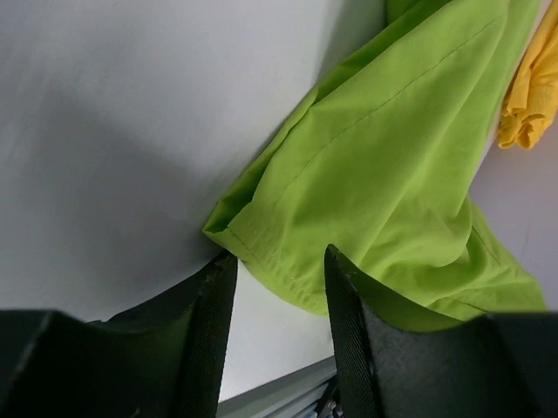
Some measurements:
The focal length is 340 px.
Find the depth of the spot at pixel (57, 43). Answer in a sentence. Answer: The spot at pixel (57, 43) is at a depth of 7.0 cm.
What's the distance from my viewpoint to the spot at pixel (371, 164)? Answer in a sentence. Answer: The distance from the camera to the spot at pixel (371, 164) is 16.3 cm.
Please compute the straight-line distance between the spot at pixel (445, 173) and the spot at pixel (343, 289). Answer in a sentence. Answer: The segment joining the spot at pixel (445, 173) and the spot at pixel (343, 289) has a length of 15.5 cm.
